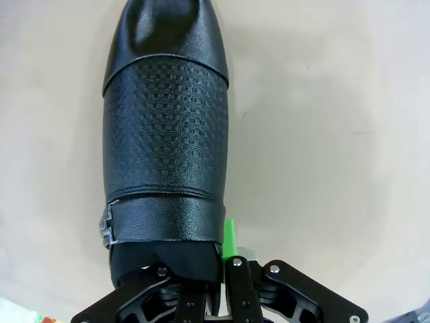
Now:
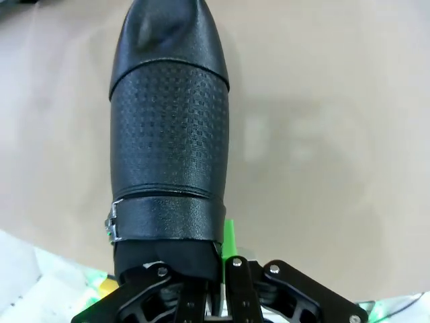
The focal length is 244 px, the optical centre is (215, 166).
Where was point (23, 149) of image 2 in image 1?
out of view
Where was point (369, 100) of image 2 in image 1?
hidden
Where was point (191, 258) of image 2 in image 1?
on the gripper
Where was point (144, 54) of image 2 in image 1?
moved
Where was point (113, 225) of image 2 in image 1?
on the gripper
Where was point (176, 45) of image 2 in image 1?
moved
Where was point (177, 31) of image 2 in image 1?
moved
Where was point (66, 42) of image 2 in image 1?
out of view
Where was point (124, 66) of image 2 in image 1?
moved
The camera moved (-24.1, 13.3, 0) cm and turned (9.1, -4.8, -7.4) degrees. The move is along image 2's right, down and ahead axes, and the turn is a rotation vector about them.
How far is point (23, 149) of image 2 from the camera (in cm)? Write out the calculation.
Match in image 1: out of view, so can't triangulate
Depth by eye ≈ 28.7 cm
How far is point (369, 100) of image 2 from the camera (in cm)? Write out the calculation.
Match in image 1: hidden, so can't triangulate
Depth by eye ≈ 21.2 cm
